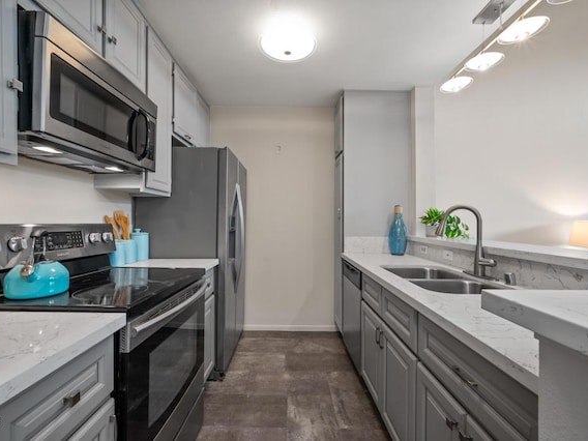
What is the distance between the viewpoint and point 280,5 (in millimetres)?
1680

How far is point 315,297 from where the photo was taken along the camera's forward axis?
316 centimetres

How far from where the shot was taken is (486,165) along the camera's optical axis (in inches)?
111

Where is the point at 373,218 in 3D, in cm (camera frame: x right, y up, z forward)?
(76, 1, 275)

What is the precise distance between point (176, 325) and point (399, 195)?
7.36 ft

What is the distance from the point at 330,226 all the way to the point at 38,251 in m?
2.49

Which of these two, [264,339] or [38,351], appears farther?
[264,339]

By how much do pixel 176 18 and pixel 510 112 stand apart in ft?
9.89

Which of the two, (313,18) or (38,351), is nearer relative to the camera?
(38,351)

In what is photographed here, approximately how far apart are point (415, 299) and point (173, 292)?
1036 mm

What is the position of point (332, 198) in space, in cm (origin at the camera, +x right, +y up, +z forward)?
(43, 25, 320)

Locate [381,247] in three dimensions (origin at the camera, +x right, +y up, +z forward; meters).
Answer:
(0.83, -0.26, 2.75)

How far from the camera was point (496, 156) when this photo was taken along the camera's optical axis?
2809 mm

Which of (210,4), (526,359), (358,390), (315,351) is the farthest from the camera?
(315,351)

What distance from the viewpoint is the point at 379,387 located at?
1637 mm

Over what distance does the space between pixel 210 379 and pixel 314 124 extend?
2.65 m

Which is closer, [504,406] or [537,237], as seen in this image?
[504,406]

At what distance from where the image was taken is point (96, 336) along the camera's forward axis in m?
0.79

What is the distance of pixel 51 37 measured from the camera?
0.97 metres

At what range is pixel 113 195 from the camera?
1922 millimetres

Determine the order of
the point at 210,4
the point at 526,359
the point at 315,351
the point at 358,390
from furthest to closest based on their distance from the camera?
the point at 315,351 > the point at 358,390 > the point at 210,4 > the point at 526,359

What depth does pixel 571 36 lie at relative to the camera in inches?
108

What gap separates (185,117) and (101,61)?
117 centimetres
